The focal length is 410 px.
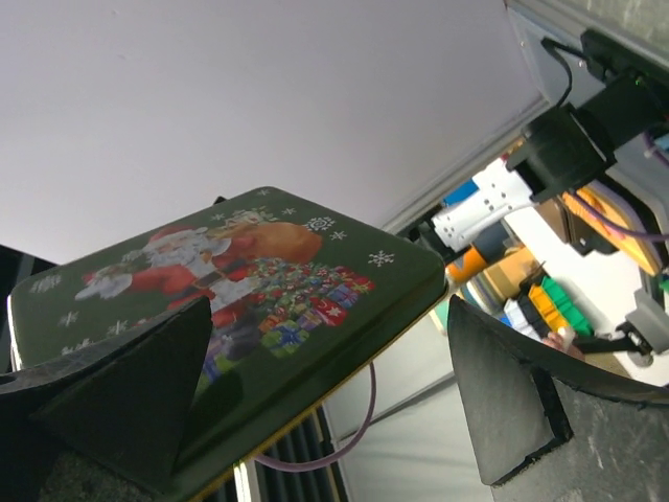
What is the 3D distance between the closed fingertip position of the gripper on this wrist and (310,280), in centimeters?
4.0

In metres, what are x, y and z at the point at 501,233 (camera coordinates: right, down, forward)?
(0.912, -0.086, 2.354)

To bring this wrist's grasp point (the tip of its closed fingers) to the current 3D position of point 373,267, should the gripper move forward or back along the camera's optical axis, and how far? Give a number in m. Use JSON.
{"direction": "forward", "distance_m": 0.043}

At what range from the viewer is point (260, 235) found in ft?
0.757

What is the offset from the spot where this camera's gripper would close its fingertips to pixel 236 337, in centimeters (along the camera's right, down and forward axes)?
(-3.6, 1.6, 1.1)

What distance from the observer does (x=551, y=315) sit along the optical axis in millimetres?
2026

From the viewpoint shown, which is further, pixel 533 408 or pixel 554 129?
pixel 554 129

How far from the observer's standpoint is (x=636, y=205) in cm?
62.5

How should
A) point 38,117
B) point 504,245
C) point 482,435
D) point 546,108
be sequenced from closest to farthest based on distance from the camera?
1. point 482,435
2. point 38,117
3. point 546,108
4. point 504,245

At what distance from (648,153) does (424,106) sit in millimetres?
335

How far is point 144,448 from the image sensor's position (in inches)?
3.93

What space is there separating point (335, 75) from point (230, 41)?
0.158 meters

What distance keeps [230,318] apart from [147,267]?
71mm

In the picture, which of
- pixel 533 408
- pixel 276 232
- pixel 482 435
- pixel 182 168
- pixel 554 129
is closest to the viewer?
pixel 533 408

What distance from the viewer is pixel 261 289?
18.7 centimetres

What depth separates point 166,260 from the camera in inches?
8.51

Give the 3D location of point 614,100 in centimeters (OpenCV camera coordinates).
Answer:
(28.2, -15.3, 42.2)

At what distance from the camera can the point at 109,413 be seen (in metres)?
0.085

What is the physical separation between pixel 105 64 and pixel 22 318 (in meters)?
0.462

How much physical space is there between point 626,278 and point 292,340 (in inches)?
62.61

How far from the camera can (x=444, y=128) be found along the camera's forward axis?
75.3cm

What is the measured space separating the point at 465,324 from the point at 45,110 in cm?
63.8

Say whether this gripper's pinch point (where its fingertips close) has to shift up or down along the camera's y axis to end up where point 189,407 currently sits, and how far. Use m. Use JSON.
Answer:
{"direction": "down", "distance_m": 0.032}

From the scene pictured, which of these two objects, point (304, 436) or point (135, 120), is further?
point (304, 436)

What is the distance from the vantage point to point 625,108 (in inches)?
16.48

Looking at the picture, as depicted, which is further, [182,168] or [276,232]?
[182,168]

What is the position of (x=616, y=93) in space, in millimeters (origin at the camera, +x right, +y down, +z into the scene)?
(285, -161, 423)
